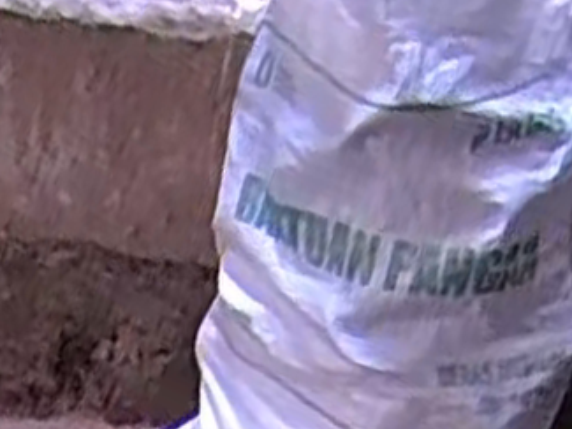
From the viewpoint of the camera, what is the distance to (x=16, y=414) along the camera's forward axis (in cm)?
104.5

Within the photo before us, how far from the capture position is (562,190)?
81.3 centimetres

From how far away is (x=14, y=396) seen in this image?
1.04 m

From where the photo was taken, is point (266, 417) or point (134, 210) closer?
point (266, 417)

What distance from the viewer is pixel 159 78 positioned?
93.2 centimetres

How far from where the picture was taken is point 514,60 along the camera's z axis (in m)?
0.79

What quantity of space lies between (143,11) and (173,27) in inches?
0.95

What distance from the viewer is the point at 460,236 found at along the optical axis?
771 mm

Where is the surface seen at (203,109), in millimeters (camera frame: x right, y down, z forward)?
(-58, -73, 954)

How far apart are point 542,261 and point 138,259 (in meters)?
0.33

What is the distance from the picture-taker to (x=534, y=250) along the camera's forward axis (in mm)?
807

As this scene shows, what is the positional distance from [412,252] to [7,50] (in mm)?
324

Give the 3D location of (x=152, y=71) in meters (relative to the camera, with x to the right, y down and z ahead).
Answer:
(-0.090, -0.097, 0.921)

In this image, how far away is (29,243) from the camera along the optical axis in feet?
3.29

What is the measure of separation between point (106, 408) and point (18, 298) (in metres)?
0.11

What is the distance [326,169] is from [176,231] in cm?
26.2

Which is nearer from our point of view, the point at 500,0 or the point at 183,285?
the point at 500,0

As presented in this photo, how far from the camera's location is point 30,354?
3.397 feet

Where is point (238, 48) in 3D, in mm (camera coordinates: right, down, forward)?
(-32, -111, 919)

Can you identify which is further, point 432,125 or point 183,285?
point 183,285

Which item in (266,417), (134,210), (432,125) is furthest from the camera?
(134,210)

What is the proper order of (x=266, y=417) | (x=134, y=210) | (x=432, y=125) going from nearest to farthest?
(x=432, y=125), (x=266, y=417), (x=134, y=210)

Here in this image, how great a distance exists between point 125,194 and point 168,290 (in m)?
0.08
